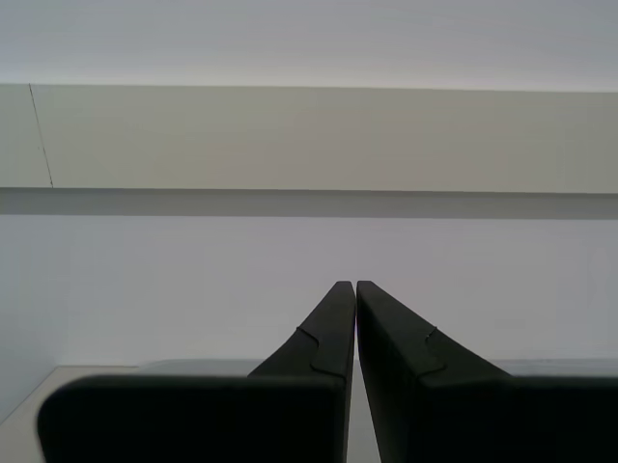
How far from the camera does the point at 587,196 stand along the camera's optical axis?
485 millimetres

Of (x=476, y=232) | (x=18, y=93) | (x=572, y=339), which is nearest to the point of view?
(x=18, y=93)

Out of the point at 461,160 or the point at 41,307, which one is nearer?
the point at 461,160

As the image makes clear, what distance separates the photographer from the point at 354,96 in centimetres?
40.4

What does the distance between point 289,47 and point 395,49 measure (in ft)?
0.389

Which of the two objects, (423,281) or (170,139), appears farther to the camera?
(423,281)

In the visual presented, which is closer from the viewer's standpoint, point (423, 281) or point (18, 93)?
point (18, 93)

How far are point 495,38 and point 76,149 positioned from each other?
48.5 centimetres

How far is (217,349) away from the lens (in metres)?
0.566

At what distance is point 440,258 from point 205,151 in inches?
13.02

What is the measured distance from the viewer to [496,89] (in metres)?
0.403

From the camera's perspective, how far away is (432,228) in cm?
50.1

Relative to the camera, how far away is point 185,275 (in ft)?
1.724

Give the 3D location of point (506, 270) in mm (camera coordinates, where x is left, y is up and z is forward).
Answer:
(-262, -49, 521)

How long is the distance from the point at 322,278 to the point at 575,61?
0.397 metres

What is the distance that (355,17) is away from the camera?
1.354 ft

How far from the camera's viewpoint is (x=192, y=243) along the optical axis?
0.510 m

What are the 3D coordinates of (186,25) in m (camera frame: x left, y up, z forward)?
(0.142, 0.231, 0.415)

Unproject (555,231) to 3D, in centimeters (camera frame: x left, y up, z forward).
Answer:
(-31.9, 0.6, 50.2)

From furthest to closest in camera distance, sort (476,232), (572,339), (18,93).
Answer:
(572,339) → (476,232) → (18,93)

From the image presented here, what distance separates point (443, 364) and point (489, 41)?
1.523 ft

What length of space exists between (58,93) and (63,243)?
0.205m

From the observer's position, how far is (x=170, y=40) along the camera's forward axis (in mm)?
420
